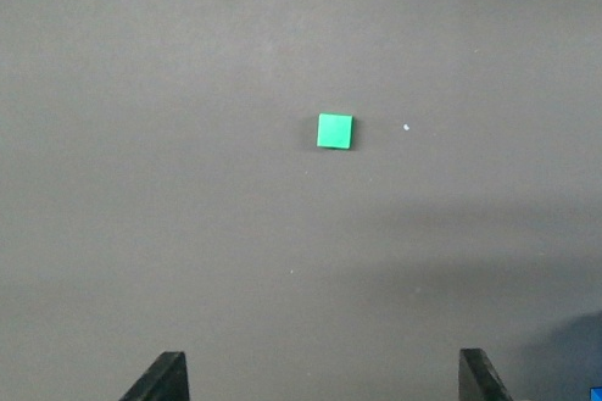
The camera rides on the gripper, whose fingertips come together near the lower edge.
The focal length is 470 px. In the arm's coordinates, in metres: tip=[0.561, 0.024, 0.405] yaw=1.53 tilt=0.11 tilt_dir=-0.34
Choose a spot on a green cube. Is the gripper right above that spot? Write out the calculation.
Green cube: pixel (336, 133)
Spot straight below the gripper: (357, 190)
Offset right in the image ~ -0.021 m
Offset up in the image ~ 0.069 m
Image right, in the arm's axes = (cos(yaw), sin(yaw)) = (cos(1.53), sin(1.53)) = (0.041, 0.999)
Image up, in the arm's axes = (-sin(yaw), cos(yaw)) = (-0.999, 0.041)
Move = offset right * image right + offset up * image up = -0.021 * (0.041, 0.999) + 0.069 * (-0.999, 0.041) = (-0.070, -0.018) m
Goal = tip + move = (0.561, 0.024) + (-0.070, -0.018) = (0.491, 0.006) m
Length of the move = sqrt((-0.070)**2 + (-0.018)**2) = 0.072 m
Lined up (within 0.02 m)? 0.072 >= 0.02, so no
